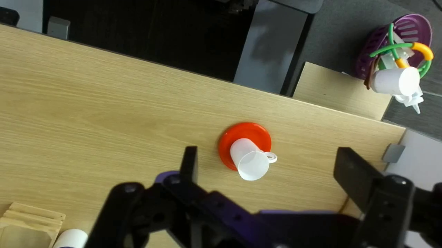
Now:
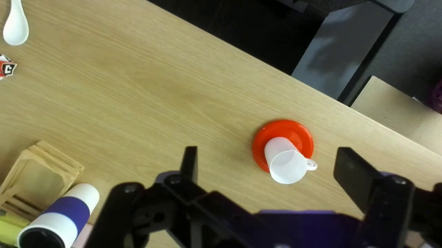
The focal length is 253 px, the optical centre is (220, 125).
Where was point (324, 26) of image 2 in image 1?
[257, 14]
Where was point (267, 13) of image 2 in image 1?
[201, 12]
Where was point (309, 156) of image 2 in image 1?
[269, 149]
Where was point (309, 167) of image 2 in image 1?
[271, 160]
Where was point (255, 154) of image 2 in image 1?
[223, 158]
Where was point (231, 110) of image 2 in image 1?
[192, 126]
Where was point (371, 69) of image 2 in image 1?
[304, 56]
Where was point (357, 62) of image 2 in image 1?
[291, 50]
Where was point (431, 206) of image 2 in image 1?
on the gripper
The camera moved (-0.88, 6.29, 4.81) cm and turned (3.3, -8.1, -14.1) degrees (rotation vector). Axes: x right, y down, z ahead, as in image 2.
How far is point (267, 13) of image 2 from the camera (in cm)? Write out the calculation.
Same point in image 1: (201, 12)
Lens distortion: small
Corrected for the turn = (201, 12) rotated by (-3.3, 8.1, 14.1) degrees = (262, 31)
Shift in y = 31 - 13 = 18 px
Pixels from centre = 31 - 125 = -94 px
Depth = (focal length * move down - pixels from centre * move ahead) / shift = (253 * 6.29 - (-94) * 4.81) / 18 = (1591.37 - (-452.14)) / 18 = 2043.51 / 18 = 113.5 cm
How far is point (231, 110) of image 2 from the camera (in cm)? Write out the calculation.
Same point in image 1: (192, 126)
Lens distortion: small
Corrected for the turn = (192, 126) rotated by (-3.3, 8.1, 14.1) degrees = (226, 138)
Shift in y = 138 - 110 = 28 px
Pixels from centre = 138 - 125 = 13 px
Depth = (focal length * move down - pixels from centre * move ahead) / shift = (253 * 6.29 - 13 * 4.81) / 28 = (1591.37 - 62.53) / 28 = 1528.84 / 28 = 54.6 cm
